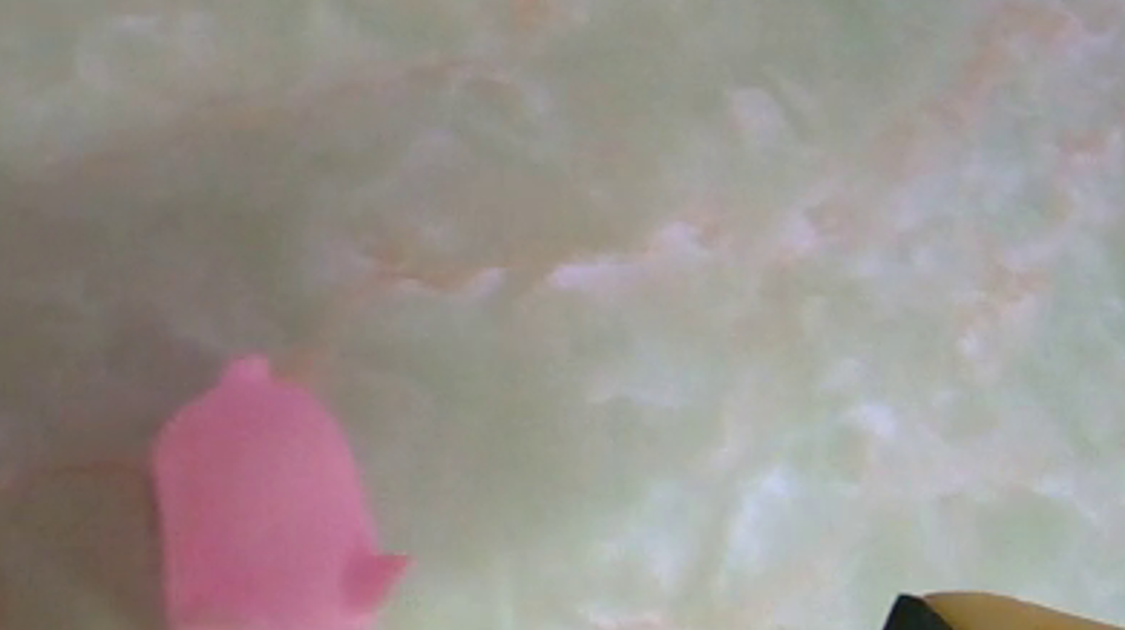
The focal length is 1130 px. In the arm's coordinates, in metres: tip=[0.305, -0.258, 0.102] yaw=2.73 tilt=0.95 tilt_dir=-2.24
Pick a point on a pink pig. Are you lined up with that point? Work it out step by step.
Pink pig: at (280, 579)
Going straight down, the gripper lands at: (260, 613)
Gap right in the image ≈ 0.002 m
Gap up in the image ≈ 0.004 m
Image right, in the arm's axes = (cos(yaw), sin(yaw)) = (cos(2.73), sin(2.73)) = (-0.916, 0.400)
Image up, in the arm's axes = (-sin(yaw), cos(yaw)) = (-0.400, -0.916)
Move = gap right × image right + gap up × image up = 0.002 × (-0.916, 0.400) + 0.004 × (-0.400, -0.916) = (-0.003, -0.003) m
Goal = tip + move = (0.305, -0.258) + (-0.003, -0.003) = (0.302, -0.261) m
Length of the move = √((-0.003)² + (-0.003)²) = 0.004 m
Lined up (within 0.02 m)? 0.004 < 0.02, so yes
